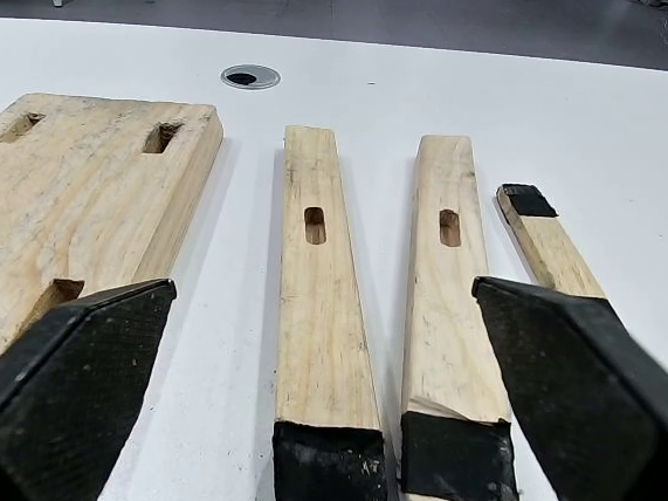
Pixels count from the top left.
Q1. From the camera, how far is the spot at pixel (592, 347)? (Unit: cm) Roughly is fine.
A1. 6

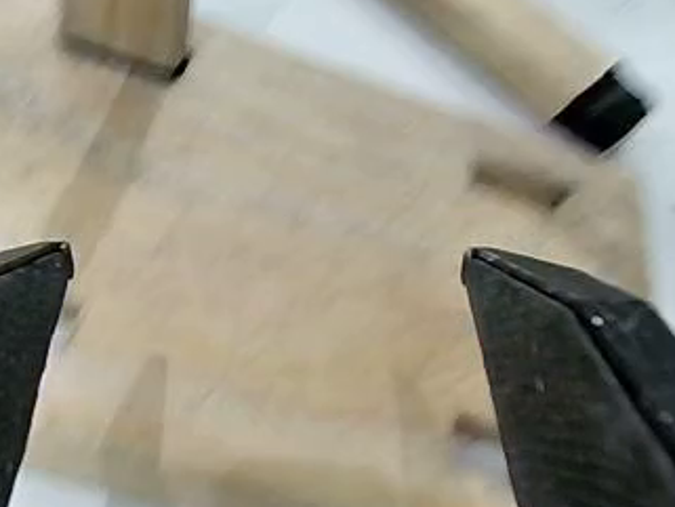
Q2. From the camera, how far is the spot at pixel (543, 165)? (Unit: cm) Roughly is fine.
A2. 23

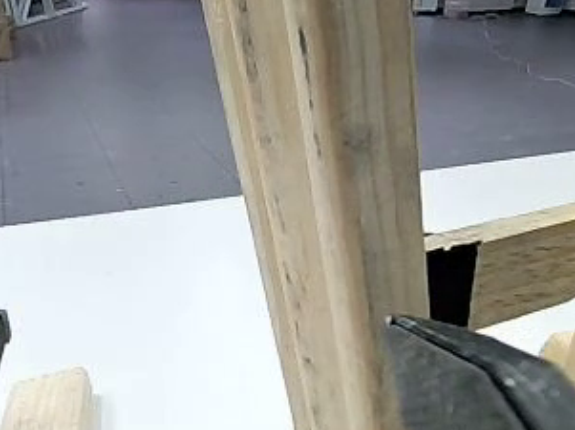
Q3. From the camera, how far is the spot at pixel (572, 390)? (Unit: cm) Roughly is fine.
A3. 7

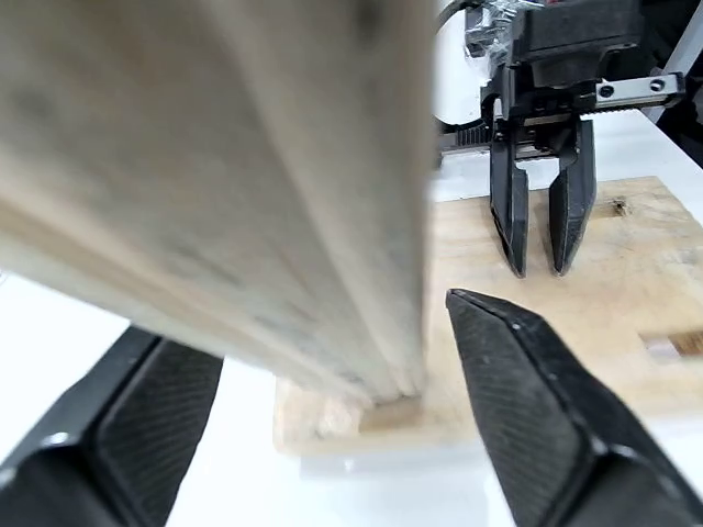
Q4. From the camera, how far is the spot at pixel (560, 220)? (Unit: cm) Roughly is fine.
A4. 18

